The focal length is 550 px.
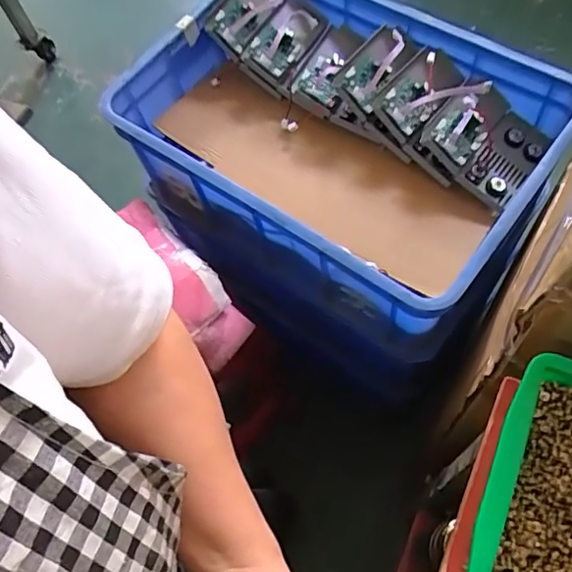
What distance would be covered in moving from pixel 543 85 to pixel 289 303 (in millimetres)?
517

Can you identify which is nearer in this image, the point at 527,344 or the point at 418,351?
the point at 527,344

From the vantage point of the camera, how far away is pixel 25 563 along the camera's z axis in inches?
7.09

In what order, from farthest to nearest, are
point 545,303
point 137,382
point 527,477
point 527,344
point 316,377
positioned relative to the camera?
1. point 316,377
2. point 527,344
3. point 545,303
4. point 527,477
5. point 137,382

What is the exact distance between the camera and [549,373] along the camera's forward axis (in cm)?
36.9

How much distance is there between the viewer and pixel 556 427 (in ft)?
1.19

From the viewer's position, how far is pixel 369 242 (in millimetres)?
866

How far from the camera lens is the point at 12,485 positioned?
0.18 m

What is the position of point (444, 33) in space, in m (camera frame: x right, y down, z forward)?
(0.245, -0.385, 0.870)

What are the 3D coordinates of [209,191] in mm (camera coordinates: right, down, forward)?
(-114, -140, 846)

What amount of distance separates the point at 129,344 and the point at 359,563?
100.2cm

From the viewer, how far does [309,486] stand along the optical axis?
3.724 ft

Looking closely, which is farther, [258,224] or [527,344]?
[258,224]

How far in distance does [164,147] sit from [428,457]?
2.358 feet

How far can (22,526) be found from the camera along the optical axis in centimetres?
18.1

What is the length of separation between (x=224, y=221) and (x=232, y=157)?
4.49 inches

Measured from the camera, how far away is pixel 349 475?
1099 millimetres

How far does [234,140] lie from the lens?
0.96 meters

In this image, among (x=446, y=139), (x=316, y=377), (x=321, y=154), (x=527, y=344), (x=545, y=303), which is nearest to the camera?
(x=545, y=303)

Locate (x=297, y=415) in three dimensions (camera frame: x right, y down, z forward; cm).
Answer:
(2.5, 27.0, 112.1)

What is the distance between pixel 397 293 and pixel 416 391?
15.46 inches

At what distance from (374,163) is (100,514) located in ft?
2.50

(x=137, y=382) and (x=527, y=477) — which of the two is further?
(x=527, y=477)
